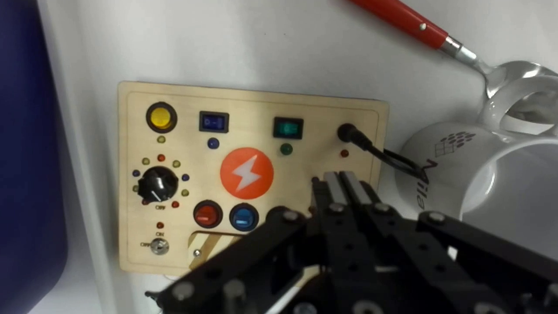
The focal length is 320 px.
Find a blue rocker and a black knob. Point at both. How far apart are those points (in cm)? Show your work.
Blue rocker: at (214, 121), depth ≈ 22.9 cm
Black knob: at (157, 184), depth ≈ 22.9 cm
Offset across the image ≈ 6.0 cm
Depth offset = 22.9 - 22.9 = 0.0 cm
Straight-line distance = sqrt(offset across the image^2 + depth offset^2) = sqrt(6.0^2 + 0.0^2) = 6.0 cm
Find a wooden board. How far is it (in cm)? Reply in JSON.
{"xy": [261, 97], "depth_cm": 22.5}
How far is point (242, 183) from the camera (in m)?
0.237
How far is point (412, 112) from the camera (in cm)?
25.0
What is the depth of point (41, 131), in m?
0.239
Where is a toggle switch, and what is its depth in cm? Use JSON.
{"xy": [159, 246], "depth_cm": 24.9}
